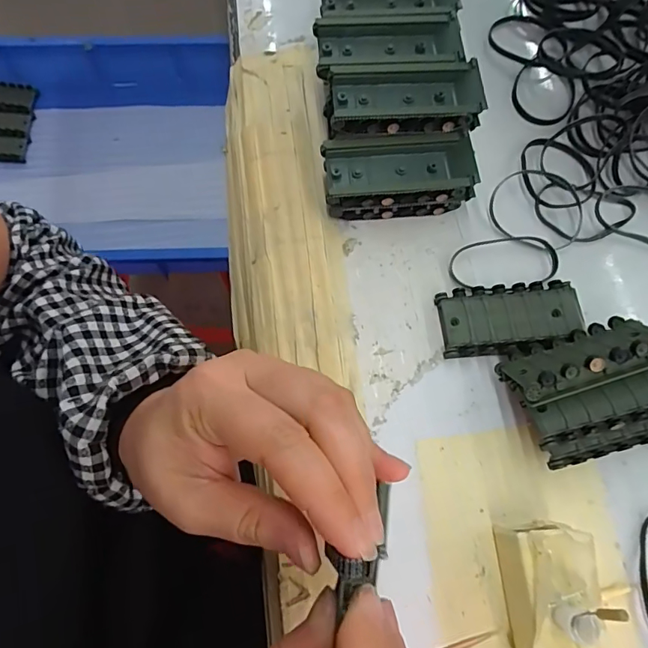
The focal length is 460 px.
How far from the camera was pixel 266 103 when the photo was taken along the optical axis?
0.36 metres

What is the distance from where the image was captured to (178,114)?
2.325 feet

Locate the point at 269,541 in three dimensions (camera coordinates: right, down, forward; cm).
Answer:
(-1.9, 7.5, 15.6)

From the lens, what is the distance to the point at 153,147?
689mm

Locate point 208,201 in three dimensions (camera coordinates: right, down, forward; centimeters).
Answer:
(-16.7, -17.6, 66.0)

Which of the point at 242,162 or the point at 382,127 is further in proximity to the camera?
the point at 242,162

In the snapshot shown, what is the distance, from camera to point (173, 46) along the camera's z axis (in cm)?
67.2

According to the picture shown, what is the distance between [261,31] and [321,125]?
0.11 meters

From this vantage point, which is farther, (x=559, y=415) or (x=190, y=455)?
(x=559, y=415)

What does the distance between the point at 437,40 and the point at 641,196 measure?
0.19 m

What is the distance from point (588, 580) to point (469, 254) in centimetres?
19.9

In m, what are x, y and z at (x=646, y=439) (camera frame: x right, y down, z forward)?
(0.176, 0.063, 0.252)

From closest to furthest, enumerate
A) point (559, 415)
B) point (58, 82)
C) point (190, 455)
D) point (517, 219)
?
point (190, 455) < point (559, 415) < point (517, 219) < point (58, 82)

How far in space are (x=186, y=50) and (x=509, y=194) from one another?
0.57 m

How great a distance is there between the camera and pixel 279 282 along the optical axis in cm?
30.3

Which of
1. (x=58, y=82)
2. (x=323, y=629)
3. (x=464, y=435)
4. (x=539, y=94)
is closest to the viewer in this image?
(x=323, y=629)

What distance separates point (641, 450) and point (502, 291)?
0.13 m

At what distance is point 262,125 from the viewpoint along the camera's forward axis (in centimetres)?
34.6

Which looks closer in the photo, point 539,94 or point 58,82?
point 539,94

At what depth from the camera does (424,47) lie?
0.32 metres

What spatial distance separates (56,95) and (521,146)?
2.363 ft

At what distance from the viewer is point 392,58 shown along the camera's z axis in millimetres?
319

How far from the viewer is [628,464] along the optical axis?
27.7 cm
